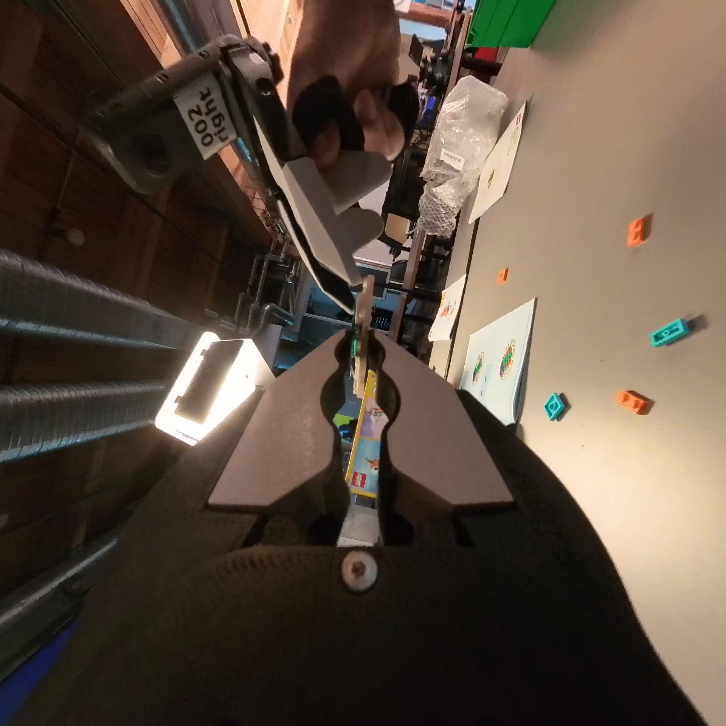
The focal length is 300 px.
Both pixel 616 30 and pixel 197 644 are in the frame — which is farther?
pixel 616 30

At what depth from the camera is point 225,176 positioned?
3.457 m

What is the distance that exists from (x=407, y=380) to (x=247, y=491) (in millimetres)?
57

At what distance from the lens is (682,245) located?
0.549ft

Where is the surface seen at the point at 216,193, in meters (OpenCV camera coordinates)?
(-1.795, -2.072, 3.722)

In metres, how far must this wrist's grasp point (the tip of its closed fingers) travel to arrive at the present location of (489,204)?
0.506

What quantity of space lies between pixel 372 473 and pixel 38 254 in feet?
10.633

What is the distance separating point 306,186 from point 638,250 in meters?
0.210

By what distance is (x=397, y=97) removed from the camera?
0.195 meters

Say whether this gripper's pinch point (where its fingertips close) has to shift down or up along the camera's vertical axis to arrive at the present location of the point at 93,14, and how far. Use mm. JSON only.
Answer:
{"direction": "up", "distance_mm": 2076}

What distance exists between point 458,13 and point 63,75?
5171 mm

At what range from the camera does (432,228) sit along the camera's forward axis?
0.722 m

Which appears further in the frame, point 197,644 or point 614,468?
point 614,468

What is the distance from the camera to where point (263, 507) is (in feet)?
0.207

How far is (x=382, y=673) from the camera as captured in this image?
0.132 feet

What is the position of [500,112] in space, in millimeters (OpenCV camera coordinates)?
(240, -436, 530)

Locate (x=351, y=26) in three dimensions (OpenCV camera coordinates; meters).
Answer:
(-0.007, -0.188, 0.170)

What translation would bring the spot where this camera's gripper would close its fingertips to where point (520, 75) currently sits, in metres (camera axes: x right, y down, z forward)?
(0.269, -0.475, 0.368)

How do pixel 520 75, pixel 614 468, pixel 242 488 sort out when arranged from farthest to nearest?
pixel 520 75, pixel 614 468, pixel 242 488

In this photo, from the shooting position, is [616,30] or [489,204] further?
[489,204]

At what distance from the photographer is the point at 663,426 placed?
6.15 inches

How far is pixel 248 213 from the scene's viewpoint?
4263 millimetres

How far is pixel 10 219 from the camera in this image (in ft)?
6.850

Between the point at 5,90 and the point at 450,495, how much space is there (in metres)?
2.779

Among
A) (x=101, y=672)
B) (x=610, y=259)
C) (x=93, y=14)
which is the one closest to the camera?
(x=101, y=672)

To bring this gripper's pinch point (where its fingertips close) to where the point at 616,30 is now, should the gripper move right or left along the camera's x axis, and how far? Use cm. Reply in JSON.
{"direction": "right", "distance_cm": 22.7}

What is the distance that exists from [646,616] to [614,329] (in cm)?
15.6
